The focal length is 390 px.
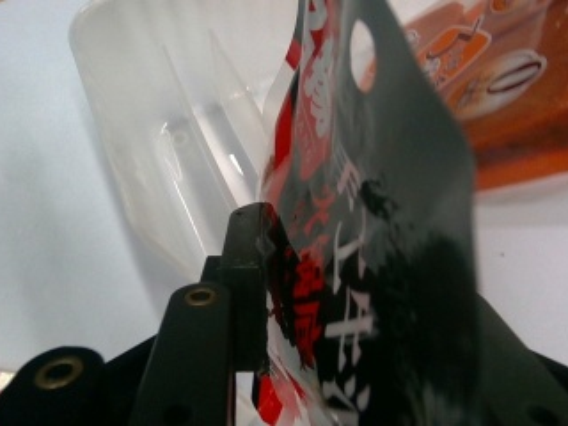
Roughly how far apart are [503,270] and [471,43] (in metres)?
0.124

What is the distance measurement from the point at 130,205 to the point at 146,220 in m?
0.016

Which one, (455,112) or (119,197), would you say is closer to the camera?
(455,112)

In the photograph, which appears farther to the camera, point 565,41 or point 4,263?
point 4,263

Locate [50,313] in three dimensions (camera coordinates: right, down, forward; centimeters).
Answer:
(-13.1, 5.6, 21.0)

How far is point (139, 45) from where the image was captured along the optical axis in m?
0.205

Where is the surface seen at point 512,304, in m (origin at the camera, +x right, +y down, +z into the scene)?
(0.124, 0.050, 0.214)

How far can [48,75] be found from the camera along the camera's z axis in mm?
278

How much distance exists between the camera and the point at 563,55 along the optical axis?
0.127m

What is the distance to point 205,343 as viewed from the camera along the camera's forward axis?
61 millimetres

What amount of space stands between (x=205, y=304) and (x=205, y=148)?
7.62 inches

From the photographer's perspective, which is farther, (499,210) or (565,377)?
(499,210)

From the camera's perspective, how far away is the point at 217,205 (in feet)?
0.773

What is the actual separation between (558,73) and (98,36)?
0.632 feet

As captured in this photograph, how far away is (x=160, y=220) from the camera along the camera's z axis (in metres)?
0.231

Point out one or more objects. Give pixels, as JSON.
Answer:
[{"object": "red-and-black packet", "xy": [355, 247]}]

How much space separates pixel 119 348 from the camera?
202mm

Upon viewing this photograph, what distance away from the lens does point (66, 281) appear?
217 millimetres
